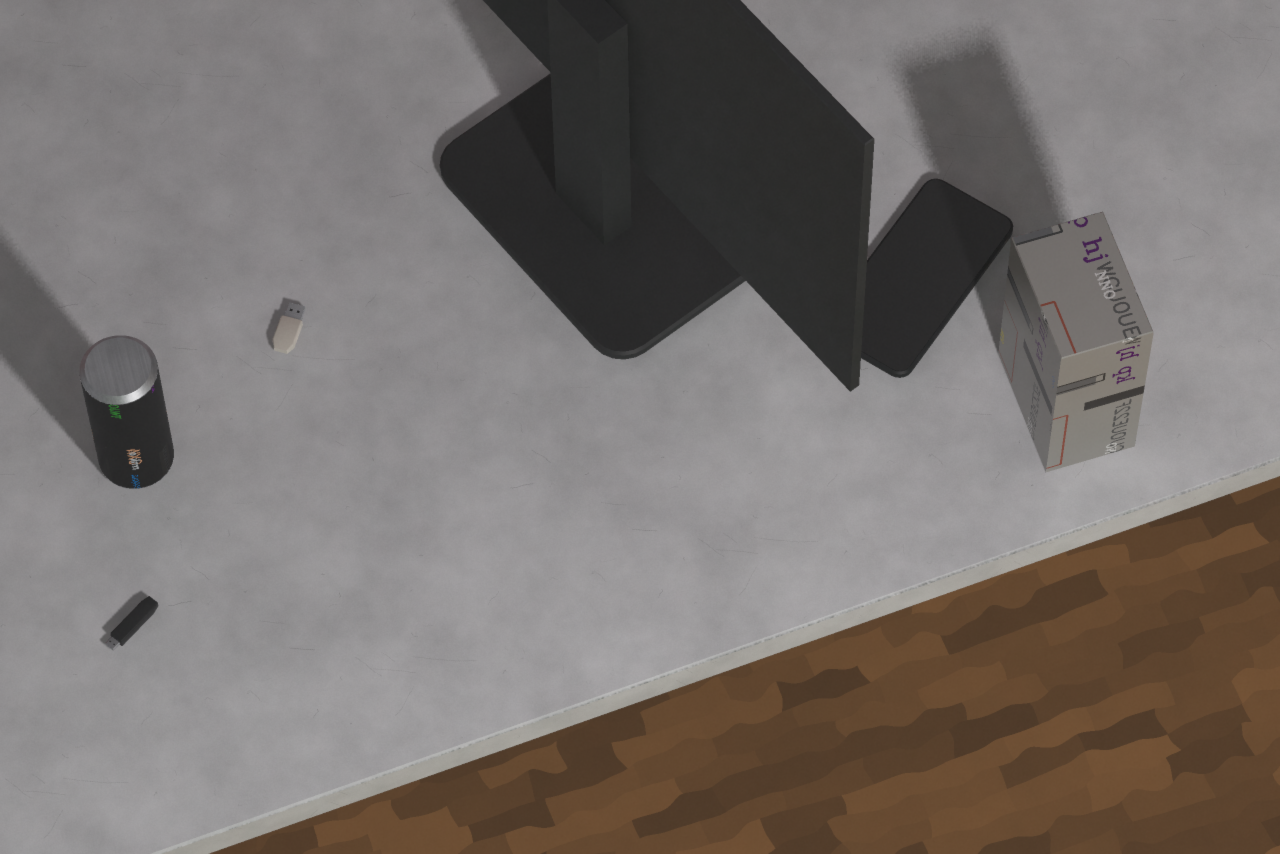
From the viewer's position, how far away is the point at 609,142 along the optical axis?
3552mm

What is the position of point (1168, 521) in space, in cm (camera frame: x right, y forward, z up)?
(46.4, 453.2, -8.3)

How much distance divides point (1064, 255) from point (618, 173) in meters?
0.329

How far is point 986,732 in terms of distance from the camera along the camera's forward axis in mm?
4439

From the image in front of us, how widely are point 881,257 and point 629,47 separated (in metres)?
0.299

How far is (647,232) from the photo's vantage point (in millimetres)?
3674

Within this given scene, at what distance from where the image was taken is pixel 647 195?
3.688m

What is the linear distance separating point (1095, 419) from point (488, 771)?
103.1 cm

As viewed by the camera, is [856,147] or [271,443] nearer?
[856,147]

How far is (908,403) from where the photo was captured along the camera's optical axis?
3620 mm

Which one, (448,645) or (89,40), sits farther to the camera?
(89,40)

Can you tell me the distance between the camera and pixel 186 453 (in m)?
3.606

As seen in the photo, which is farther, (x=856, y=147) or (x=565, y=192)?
(x=565, y=192)

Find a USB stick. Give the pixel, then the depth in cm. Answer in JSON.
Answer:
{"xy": [288, 328], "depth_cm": 364.3}

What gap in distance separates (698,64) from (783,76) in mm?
125

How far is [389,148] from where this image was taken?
12.204 feet

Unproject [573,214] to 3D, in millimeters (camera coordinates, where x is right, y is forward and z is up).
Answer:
(-47, 3682, 152)

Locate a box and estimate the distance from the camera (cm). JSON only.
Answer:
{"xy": [1074, 341], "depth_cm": 345.1}

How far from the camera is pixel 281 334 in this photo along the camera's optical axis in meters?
3.641
